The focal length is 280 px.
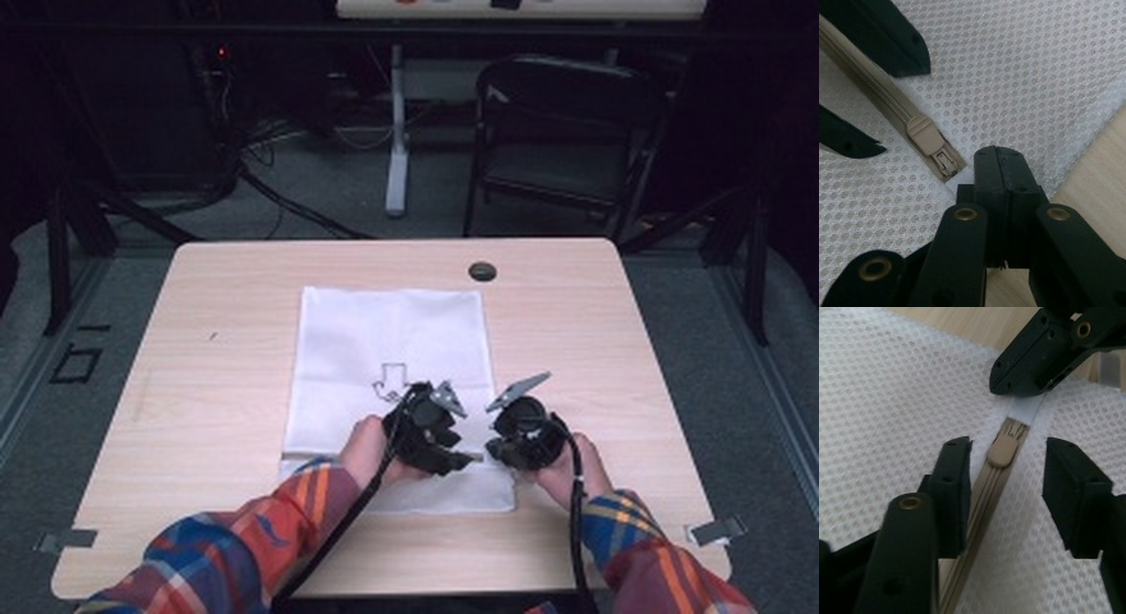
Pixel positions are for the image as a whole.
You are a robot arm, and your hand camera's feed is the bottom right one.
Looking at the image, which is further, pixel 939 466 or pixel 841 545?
pixel 841 545

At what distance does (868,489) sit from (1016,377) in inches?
3.16

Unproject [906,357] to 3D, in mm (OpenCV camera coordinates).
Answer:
(-34, -53, 145)

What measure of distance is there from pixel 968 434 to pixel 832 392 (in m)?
0.067

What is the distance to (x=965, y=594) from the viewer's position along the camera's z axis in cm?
11.5

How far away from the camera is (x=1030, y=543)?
12.2 cm

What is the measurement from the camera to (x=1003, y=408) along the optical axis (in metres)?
0.140

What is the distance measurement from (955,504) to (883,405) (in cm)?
8.3

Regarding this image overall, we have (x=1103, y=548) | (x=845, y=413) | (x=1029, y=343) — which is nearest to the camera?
(x=1103, y=548)

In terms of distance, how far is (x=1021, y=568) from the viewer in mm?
118

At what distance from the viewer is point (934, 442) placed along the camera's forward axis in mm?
132

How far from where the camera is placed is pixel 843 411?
13.3 centimetres

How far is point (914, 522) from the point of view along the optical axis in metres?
0.063

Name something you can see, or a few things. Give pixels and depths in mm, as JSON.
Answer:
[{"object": "slider", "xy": [1002, 452], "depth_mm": 131}]

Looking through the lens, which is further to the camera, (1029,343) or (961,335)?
(961,335)

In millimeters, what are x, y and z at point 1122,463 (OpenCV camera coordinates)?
(71, 2, 127)

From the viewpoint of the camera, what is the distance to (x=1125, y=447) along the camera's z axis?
0.131m

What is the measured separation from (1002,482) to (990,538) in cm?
2.5
